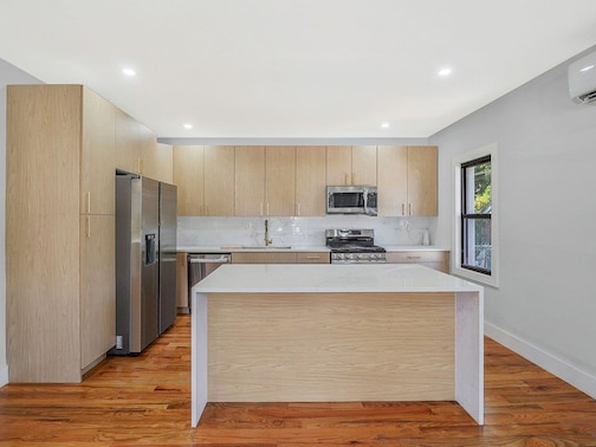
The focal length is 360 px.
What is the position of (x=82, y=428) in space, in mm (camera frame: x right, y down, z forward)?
(-1266, 1200, 2091)

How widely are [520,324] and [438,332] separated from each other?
4.26 ft

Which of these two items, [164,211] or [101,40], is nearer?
[101,40]

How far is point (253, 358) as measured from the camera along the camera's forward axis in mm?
2358

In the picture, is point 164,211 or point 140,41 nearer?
point 140,41

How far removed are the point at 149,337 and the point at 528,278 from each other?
3.43 m

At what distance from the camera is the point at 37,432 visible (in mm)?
2053

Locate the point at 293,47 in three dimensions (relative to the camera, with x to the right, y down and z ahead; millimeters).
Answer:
(-29, -1163, 2330)

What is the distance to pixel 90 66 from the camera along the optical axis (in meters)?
2.58

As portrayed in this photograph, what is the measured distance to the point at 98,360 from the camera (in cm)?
296

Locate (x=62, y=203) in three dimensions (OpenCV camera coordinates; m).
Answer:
(-1.73, -0.14, 2.57)

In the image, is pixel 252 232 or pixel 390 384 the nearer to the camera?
pixel 390 384

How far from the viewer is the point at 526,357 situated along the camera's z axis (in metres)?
3.08

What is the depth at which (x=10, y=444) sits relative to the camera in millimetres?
1947

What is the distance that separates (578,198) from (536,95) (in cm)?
95

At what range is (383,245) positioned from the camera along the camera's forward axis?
199 inches

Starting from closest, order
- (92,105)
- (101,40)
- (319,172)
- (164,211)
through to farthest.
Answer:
(101,40) → (92,105) → (164,211) → (319,172)

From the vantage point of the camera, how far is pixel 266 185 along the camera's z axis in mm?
4755

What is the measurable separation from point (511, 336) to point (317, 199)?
2.61 m

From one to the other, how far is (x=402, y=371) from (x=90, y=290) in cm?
236

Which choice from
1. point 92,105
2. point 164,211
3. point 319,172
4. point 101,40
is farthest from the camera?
point 319,172

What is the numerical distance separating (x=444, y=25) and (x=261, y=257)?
3.13 metres

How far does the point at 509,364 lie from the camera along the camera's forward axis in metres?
2.99
